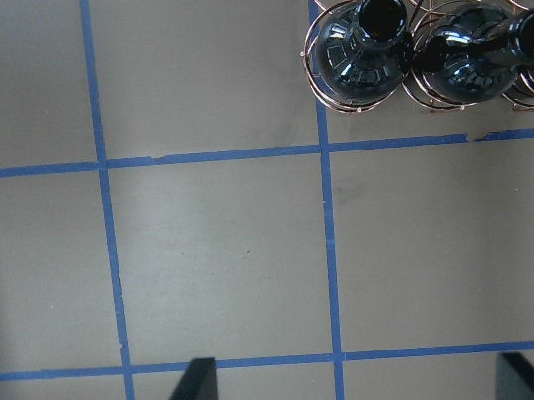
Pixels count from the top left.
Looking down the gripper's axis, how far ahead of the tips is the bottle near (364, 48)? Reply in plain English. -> The forward offset of the bottle near (364, 48) from the gripper's fingertips along the approach axis is 17.1 cm.
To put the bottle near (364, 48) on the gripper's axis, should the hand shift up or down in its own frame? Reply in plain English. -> To aim directly at the bottle near (364, 48), the end effector must shift, in its own frame, up.
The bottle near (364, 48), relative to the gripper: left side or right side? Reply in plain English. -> To bring the tool in line with the bottle near (364, 48), nudge it right.
